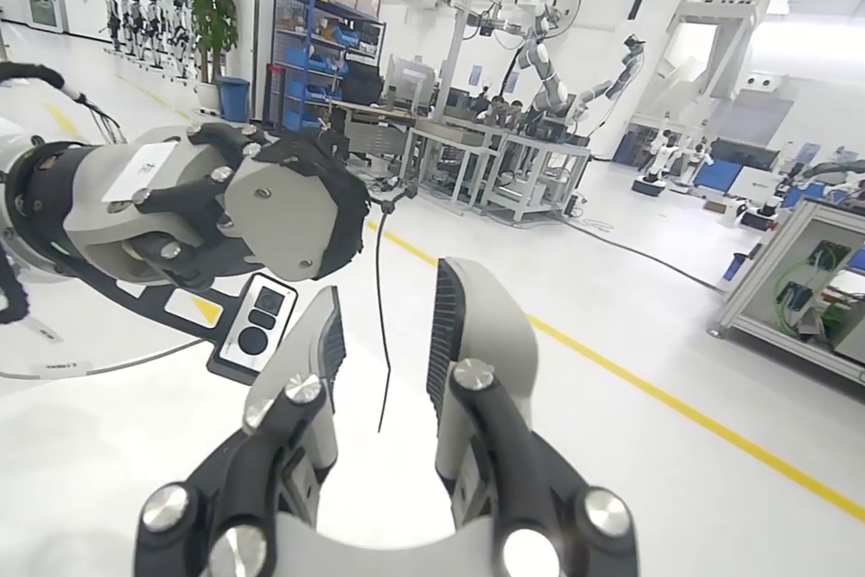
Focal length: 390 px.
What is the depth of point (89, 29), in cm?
548.6
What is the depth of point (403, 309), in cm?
202.6
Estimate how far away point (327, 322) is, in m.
0.11
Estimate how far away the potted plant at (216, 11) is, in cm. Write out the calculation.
Actual size ≈ 51.9 cm
Edge pixels: (191, 15), (235, 8)
Size in the image = sqrt((235 - 191)^2 + (15 - 8)^2) = 45 px
Depth = focal length * actual size / size in the image = 390 * 51.9 / 45 = 449.8 cm
